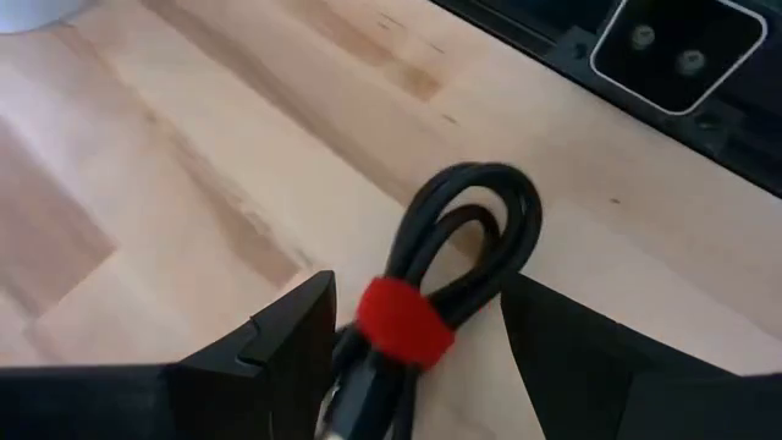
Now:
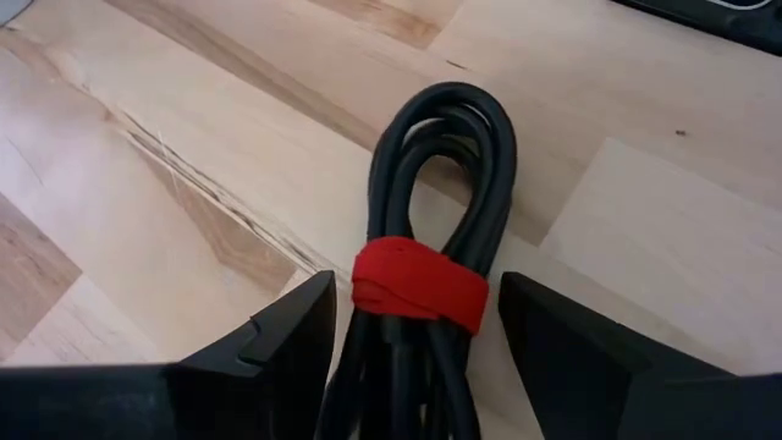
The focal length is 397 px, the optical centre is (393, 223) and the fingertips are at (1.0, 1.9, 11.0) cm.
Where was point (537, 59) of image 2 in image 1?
[516, 126]
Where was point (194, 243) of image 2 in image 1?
[216, 237]
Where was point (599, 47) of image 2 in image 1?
[567, 123]
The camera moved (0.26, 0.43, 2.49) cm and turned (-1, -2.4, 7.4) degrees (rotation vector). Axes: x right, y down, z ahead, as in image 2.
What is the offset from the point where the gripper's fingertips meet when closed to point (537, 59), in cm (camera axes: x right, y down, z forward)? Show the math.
Same point in image 1: (516, 126)
Lens distortion: small
Without the rotation = (516, 126) rotated by (1, 2.4, -7.4) degrees = (521, 101)
Disparity in y = 101 - 59 = 42 px
Pixels from centre = 101 - 223 = -122 px
Depth = (focal length × move down - pixels from centre × move ahead) / disparity = (397 × 0.43 - (-122) × 2.49) / 42 = (170.71 - (-303.78)) / 42 = 474.49 / 42 = 11.3 cm
Right of the camera = (x - centre x) × depth / focal length = (537 - 393) × 11.3 / 397 = 4.1 cm
Down from the camera = (y - centre y) × depth / focal length = (59 - 223) × 11.3 / 397 = -4.7 cm
Offset = (right, down, depth) - fingertips = (4.1, -4.7, 11.3) - (1.0, 1.9, 11.0) = (3.1, -6.6, 0.3) cm
Between the fingers? no
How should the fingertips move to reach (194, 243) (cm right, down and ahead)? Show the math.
Same point in image 1: (216, 237)
Lens distortion: small
Without the rotation = (216, 237) rotated by (1, 2.4, -7.4) degrees = (238, 251)
Disparity in x = 238 - 194 = 44 px
Pixels from centre = 238 - 393 = -155 px
Depth = (focal length × move right - pixels from centre × move ahead) / disparity = (397 × 0.26 - (-155) × 2.49) / 44 = (103.22 - (-385.95)) / 44 = 489.17 / 44 = 11.1 cm
Right of the camera = (x - centre x) × depth / focal length = (194 - 393) × 11.1 / 397 = -5.6 cm
Down from the camera = (y - centre y) × depth / focal length = (243 - 223) × 11.1 / 397 = 0.6 cm
Offset = (right, down, depth) - fingertips = (-5.6, 0.6, 11.1) - (1.0, 1.9, 11.0) = (-6.6, -1.3, 0.1) cm
Between the fingers? no
